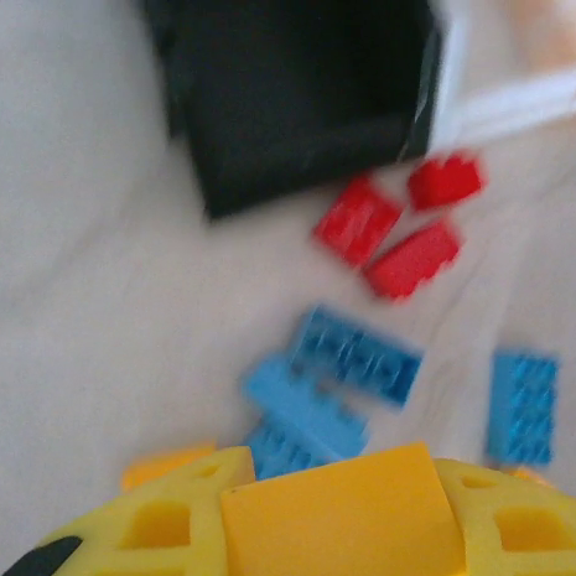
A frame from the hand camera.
From this photo, how wide is the blue lego at 335,347?
1.1 inches
Between the blue lego at 335,347 and the yellow lego at 156,463, how far is it?
3.9 inches
Find which of the yellow brick at 363,525 and the blue brick at 314,418 lies farther from the camera.
The blue brick
